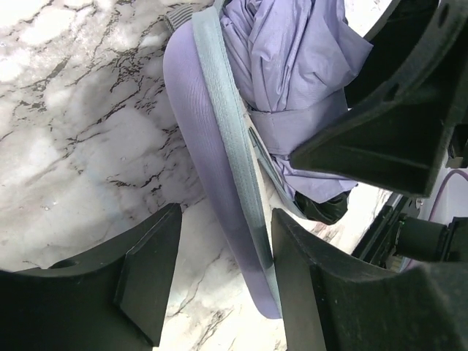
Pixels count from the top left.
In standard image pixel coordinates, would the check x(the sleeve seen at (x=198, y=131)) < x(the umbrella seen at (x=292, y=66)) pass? Yes
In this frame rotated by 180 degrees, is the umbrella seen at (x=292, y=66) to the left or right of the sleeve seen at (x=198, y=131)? Left
